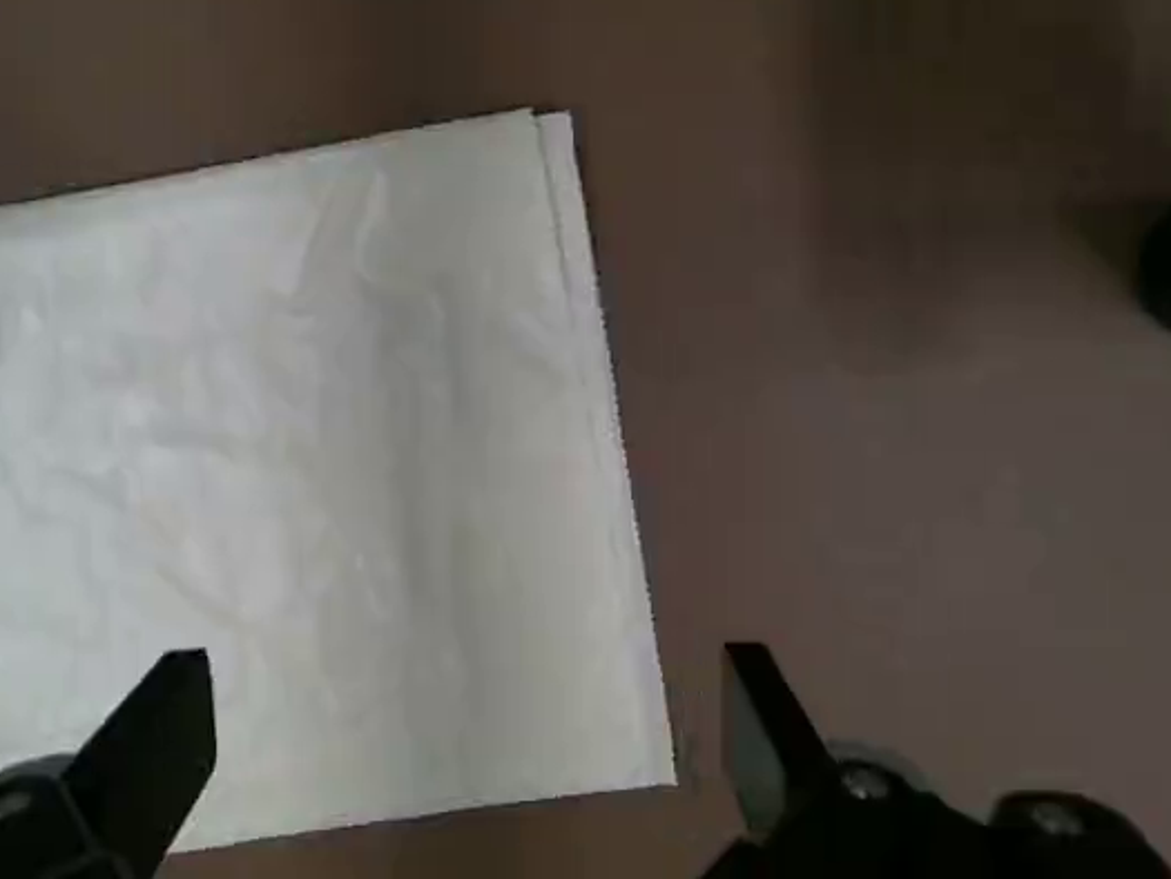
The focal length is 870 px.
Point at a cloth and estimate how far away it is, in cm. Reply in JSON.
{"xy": [275, 411], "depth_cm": 56.1}
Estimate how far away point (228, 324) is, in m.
0.56
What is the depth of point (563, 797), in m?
0.58
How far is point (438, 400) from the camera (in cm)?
55.9
